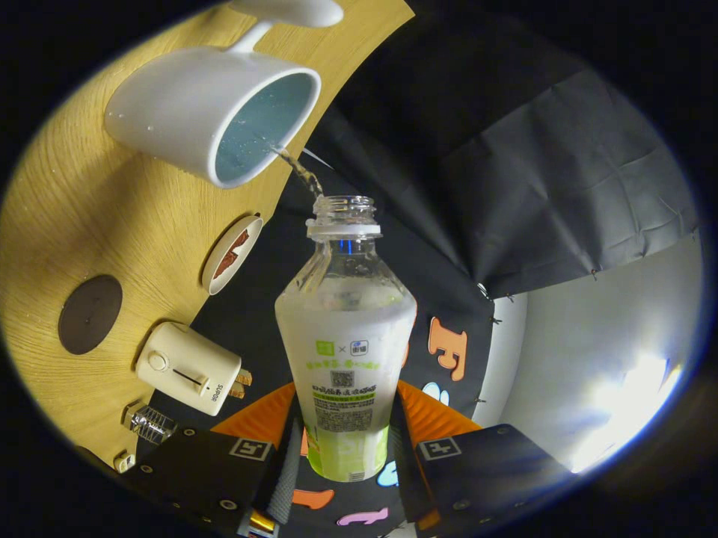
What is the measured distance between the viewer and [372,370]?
0.084 m

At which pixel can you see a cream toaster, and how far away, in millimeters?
(188, 368), 244 millimeters

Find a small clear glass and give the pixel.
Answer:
[149,424]

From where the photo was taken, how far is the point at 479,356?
1.135 meters

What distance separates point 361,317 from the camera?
3.03 inches

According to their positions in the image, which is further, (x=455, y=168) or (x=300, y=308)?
(x=455, y=168)

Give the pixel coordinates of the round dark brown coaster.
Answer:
[90, 314]

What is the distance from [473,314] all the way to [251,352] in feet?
3.667

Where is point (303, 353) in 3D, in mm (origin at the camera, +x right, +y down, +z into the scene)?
(-20, 36, 83)

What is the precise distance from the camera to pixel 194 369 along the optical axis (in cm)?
24.9

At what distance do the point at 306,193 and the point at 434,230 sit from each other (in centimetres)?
56.9

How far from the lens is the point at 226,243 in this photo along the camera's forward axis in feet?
1.241

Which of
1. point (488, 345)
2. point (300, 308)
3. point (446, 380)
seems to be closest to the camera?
point (300, 308)

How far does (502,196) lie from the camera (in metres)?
0.769

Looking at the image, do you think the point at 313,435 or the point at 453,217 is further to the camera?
the point at 453,217

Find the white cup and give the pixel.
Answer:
[200,111]

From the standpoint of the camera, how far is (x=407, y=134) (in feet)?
2.246

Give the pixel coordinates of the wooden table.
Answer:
(65, 217)

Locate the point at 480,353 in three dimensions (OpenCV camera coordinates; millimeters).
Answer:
(671, 518, 1152)

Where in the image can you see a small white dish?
(232,255)

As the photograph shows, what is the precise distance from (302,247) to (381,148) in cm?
48.3

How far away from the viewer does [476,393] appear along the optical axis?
1.021 meters

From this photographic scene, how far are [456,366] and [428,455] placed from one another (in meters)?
1.096
